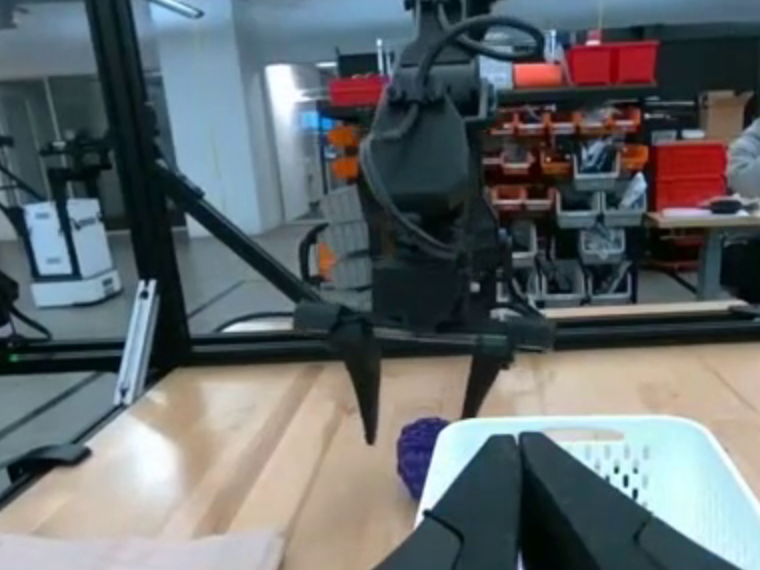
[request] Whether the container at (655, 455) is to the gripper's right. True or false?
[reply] True
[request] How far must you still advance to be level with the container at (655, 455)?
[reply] Around 21.9 centimeters
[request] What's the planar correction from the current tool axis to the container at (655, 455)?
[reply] Right 10.2 centimeters, down 12.5 centimeters
